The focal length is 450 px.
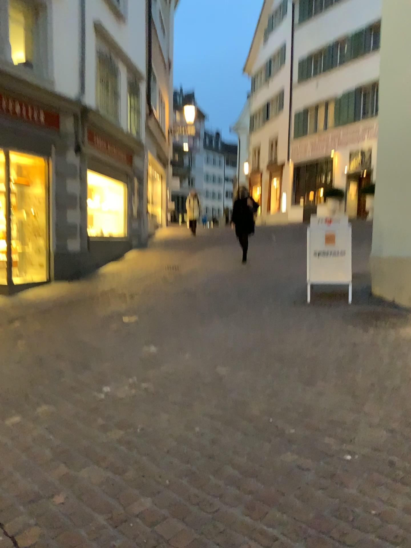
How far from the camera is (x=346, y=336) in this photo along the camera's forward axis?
406 centimetres

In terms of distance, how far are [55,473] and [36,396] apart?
114 cm

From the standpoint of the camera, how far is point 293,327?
169 inches

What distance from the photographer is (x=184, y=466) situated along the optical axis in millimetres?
2232

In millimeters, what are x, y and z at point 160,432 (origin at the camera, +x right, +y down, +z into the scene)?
(-253, 944, 2596)

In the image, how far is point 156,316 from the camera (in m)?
4.84

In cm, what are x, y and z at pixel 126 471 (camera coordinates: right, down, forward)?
(-39, 101, 224)

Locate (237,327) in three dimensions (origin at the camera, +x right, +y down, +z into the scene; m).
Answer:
(0.32, 0.58, 4.38)

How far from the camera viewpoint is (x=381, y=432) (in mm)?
2436

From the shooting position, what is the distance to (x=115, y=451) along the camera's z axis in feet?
7.97

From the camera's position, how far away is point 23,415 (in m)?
2.96

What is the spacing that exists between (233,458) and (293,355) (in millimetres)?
1596

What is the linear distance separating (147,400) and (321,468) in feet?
4.31

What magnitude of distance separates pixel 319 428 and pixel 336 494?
22.4 inches

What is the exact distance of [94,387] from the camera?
11.0ft

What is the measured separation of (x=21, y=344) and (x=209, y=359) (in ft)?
6.56

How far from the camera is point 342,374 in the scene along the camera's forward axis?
10.8 feet
